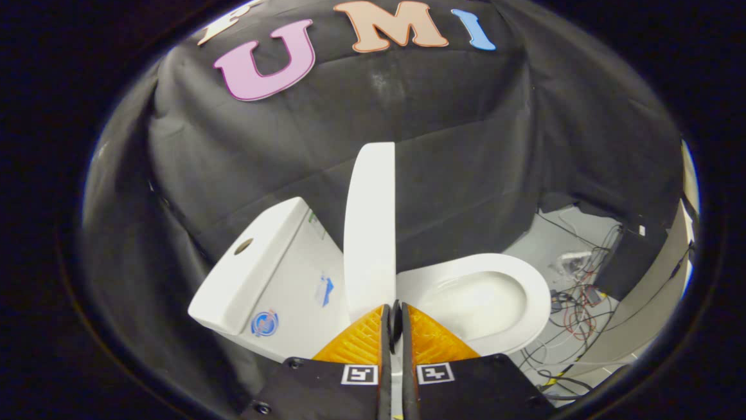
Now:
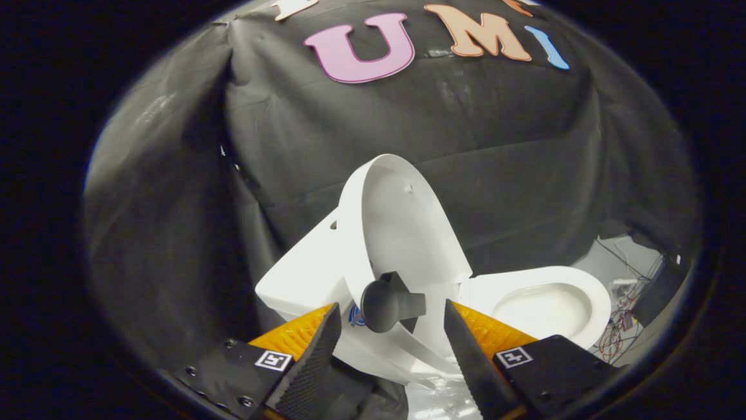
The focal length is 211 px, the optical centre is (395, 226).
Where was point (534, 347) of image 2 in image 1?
on the gripper
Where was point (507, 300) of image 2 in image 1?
[437, 292]
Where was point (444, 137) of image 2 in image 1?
[348, 139]
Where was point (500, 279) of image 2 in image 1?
[426, 272]
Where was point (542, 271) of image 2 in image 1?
[470, 259]
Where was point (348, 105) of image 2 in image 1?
[252, 122]
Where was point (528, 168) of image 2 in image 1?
[446, 156]
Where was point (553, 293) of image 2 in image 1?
[486, 281]
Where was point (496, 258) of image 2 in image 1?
[426, 248]
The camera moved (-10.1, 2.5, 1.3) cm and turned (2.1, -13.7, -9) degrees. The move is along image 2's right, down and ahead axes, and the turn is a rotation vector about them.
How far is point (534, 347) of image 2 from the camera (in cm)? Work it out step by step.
Same point in image 1: it moves with the camera, so can't triangulate
Estimated depth ≈ 6.5 cm
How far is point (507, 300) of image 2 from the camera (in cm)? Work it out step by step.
Same point in image 1: (437, 292)
Lens distortion: too large to triangulate
Estimated depth ≈ 45.2 cm
